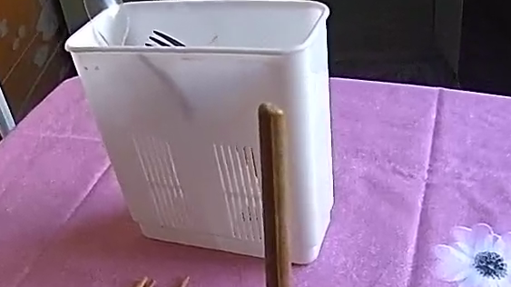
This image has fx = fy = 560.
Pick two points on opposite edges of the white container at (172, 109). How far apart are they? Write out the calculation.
Physical size: about 16.0 cm
Edges: (196, 0), (204, 246)
Size in the image = sqrt((204 - 196)^2 + (246 - 0)^2) = 246 px
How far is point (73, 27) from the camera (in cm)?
177.3
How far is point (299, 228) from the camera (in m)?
0.338
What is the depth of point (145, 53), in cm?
27.4
